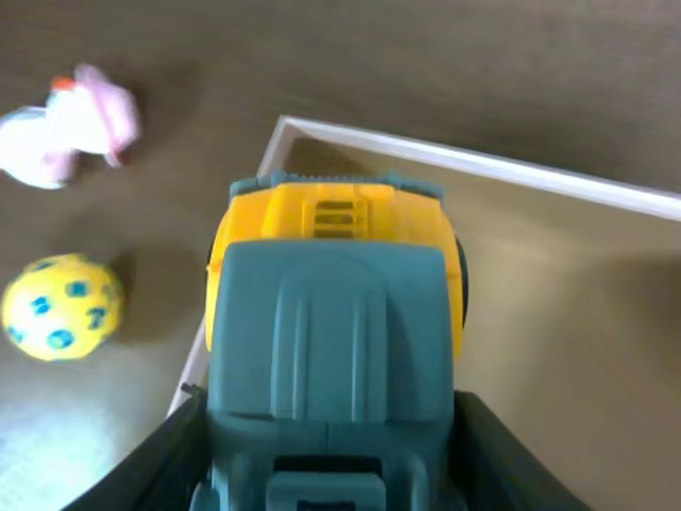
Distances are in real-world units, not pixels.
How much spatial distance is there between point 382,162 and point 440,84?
6.0 centimetres

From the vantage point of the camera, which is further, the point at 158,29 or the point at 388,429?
the point at 158,29

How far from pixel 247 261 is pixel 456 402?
4.7 centimetres

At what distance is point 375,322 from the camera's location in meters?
0.081

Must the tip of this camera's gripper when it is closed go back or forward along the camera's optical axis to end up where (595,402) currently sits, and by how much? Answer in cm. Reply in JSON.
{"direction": "forward", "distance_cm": 13.1}

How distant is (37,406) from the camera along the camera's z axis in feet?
1.005

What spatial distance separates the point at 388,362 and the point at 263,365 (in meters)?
0.022

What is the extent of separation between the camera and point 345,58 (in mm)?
302

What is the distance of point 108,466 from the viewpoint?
0.283 metres

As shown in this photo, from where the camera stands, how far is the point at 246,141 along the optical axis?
30.9cm

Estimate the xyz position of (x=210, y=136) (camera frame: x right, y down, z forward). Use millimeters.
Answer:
(-91, -83, 317)

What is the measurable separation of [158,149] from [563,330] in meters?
0.284

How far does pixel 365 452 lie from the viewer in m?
0.081

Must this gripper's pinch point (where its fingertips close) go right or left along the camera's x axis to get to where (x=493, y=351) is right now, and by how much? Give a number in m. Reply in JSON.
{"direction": "right", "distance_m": 0.084}

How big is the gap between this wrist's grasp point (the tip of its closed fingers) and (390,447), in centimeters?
2.0

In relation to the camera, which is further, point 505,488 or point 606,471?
point 606,471

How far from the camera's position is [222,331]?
0.081 metres

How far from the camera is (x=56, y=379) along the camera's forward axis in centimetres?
30.7

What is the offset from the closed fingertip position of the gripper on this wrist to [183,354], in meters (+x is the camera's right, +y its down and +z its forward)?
(-0.094, 0.028, 0.192)

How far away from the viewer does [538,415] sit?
0.754 feet

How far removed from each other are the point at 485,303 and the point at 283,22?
23.6cm

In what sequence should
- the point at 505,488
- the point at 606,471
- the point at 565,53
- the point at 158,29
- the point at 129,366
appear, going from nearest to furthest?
the point at 505,488 → the point at 606,471 → the point at 565,53 → the point at 129,366 → the point at 158,29

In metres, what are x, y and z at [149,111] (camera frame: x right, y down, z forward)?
(-0.143, -0.108, 0.336)

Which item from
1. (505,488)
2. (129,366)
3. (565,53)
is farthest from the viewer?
(129,366)

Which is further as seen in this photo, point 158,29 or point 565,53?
point 158,29

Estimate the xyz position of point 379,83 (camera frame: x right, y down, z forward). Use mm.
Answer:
(24, -109, 292)

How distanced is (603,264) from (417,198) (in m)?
0.172
